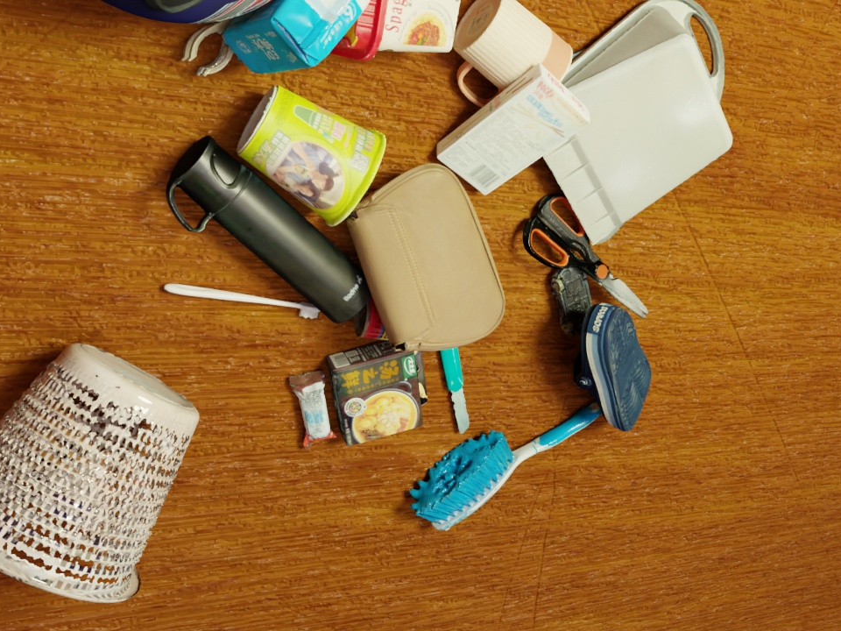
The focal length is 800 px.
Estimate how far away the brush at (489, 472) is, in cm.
112.8
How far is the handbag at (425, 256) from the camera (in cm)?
90.5
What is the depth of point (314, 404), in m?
0.97
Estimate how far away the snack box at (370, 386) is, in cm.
100.3
